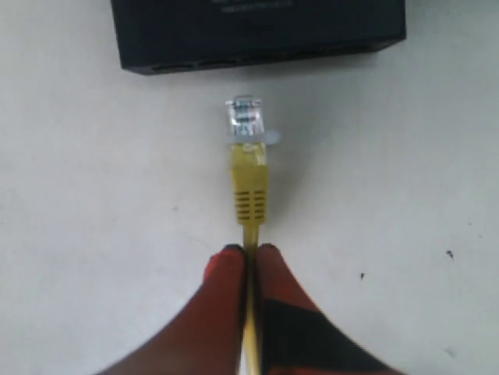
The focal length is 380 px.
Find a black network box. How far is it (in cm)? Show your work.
Location: (165, 35)
Edge pixels: (118, 37), (405, 37)
Size in pixels = 405 - 118 = 287 px
Physical size ~ 8.1 cm
Depth = focal length * physical size / size in pixels = 380 * 8.1 / 287 = 10.7 cm
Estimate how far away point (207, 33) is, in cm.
11.0
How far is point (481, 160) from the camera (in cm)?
13.1
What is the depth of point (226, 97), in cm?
12.8
